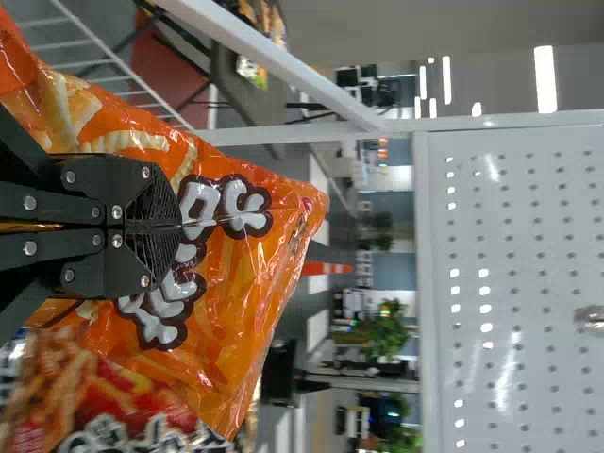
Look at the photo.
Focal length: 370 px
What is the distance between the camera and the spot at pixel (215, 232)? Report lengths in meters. roughly 0.17 m
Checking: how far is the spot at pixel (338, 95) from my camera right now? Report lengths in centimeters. roughly 30 cm
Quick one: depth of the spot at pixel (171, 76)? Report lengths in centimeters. roughly 210 cm
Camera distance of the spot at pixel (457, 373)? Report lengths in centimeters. roughly 29 cm
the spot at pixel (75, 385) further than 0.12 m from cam yes
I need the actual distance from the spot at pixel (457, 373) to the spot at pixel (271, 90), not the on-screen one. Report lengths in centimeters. roughly 147 cm
